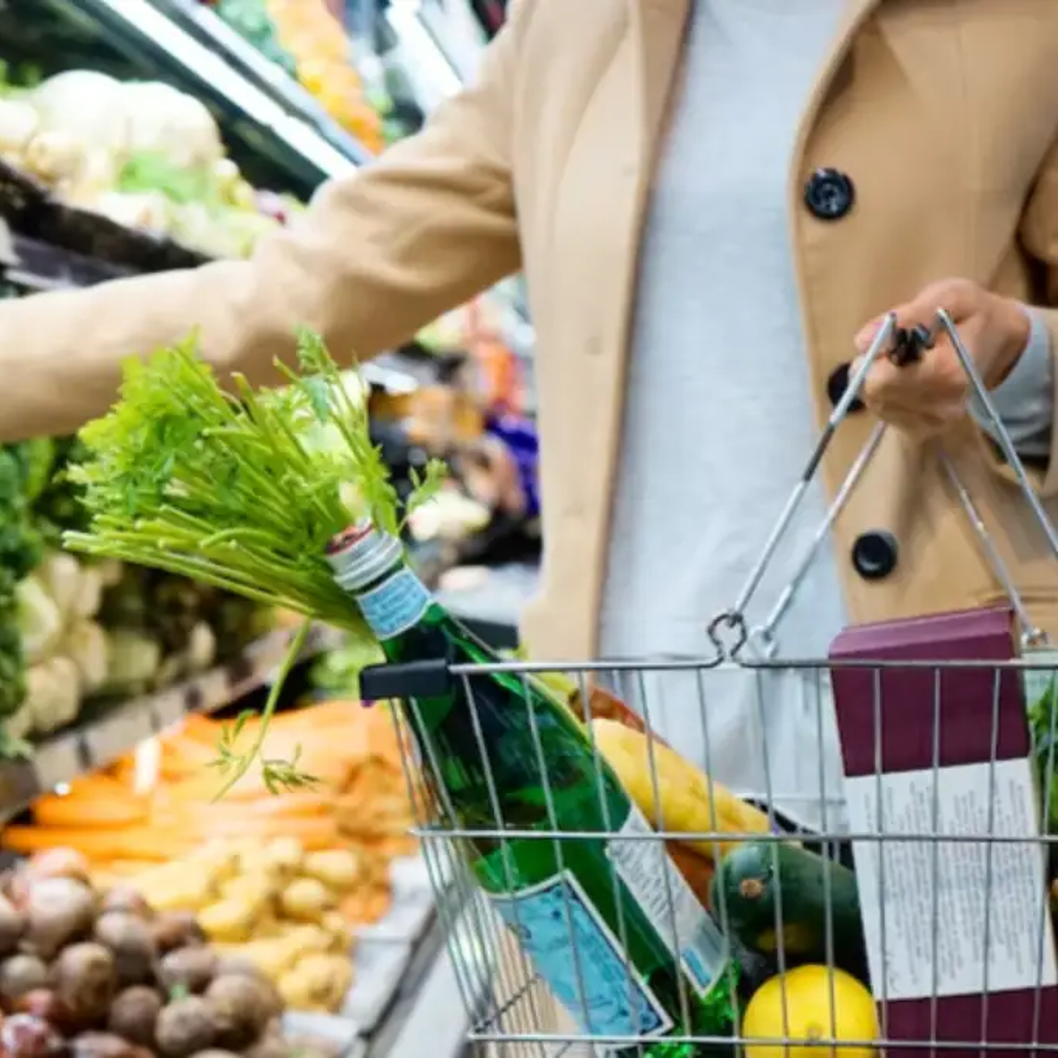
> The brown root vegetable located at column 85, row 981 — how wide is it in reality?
roughly 7.0 cm
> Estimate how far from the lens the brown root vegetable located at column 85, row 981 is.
The brown root vegetable located at column 85, row 981 sits about 227.2 cm away.
